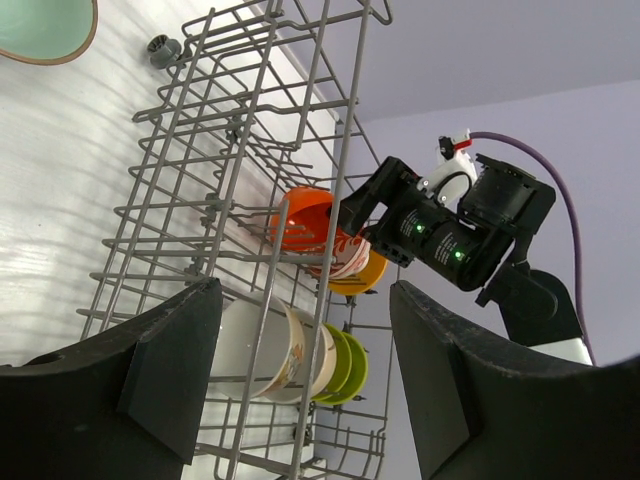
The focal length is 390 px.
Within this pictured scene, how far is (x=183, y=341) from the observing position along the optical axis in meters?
0.107

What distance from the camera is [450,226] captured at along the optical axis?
38.2cm

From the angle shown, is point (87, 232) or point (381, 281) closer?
point (87, 232)

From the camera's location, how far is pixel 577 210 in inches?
26.97

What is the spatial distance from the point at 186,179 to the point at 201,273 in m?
0.103

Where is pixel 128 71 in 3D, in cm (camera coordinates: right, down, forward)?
(-19.0, -17.0, 37.9)

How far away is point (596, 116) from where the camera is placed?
70.8 cm

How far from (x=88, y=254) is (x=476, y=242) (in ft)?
1.144

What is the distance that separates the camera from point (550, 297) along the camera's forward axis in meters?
0.335

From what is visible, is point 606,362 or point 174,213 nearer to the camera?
point 174,213

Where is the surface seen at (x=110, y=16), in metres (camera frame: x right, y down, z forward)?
(-0.198, -0.214, 0.361)

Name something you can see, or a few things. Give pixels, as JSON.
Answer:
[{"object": "rack", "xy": [250, 141]}]

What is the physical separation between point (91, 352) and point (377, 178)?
0.380m

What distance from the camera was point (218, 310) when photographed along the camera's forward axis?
0.144 metres

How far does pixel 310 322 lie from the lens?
0.491 metres

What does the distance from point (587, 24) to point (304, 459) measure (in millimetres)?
844

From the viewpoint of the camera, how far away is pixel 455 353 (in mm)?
82

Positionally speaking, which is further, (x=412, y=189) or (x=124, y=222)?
(x=412, y=189)
